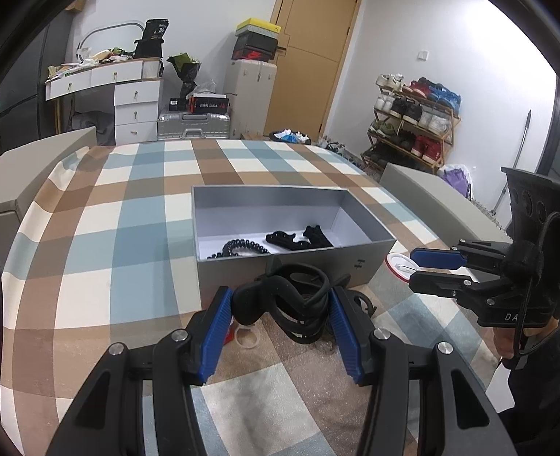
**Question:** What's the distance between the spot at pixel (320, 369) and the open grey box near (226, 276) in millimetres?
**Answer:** In the real scene, the spot at pixel (320, 369) and the open grey box near (226, 276) are separated by 103 millimetres, point to point.

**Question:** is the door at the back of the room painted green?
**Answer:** no, it's tan wood

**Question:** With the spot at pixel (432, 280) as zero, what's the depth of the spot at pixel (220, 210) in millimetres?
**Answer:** The additional distance from the camera to the spot at pixel (220, 210), beyond the spot at pixel (432, 280), is 82 millimetres.

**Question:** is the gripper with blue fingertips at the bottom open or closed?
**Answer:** open, fingers apart

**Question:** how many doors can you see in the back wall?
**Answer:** there is one door.

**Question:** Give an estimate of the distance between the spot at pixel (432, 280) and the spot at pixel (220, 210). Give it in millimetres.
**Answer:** Going straight from the spot at pixel (432, 280) to the spot at pixel (220, 210) covers 202 millimetres.

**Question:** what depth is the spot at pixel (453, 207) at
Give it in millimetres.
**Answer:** The spot at pixel (453, 207) lies at roughly 424 millimetres from the camera.

